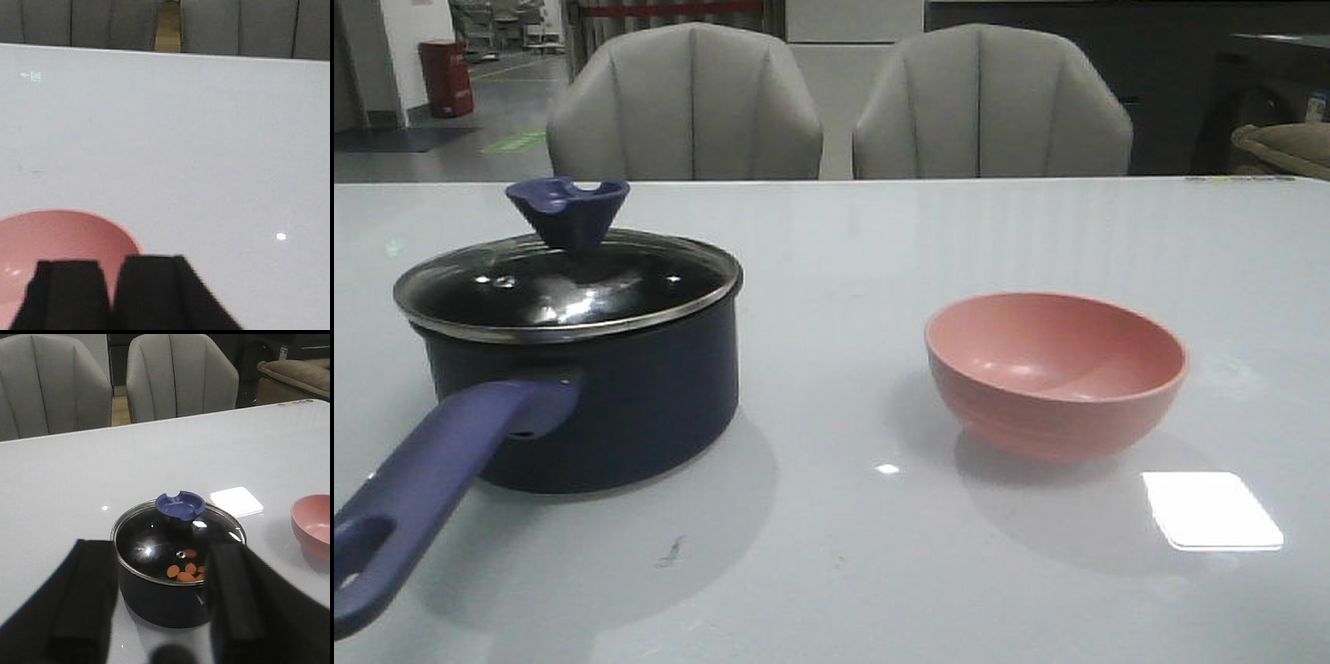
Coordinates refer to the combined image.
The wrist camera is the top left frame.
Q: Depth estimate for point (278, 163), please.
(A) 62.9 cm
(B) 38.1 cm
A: A
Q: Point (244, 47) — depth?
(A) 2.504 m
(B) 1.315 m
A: B
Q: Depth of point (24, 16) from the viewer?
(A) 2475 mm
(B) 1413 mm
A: B
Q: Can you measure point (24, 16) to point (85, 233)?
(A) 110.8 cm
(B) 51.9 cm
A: A
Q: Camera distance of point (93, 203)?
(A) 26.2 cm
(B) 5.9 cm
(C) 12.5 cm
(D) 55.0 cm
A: D
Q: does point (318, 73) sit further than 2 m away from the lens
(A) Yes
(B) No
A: B
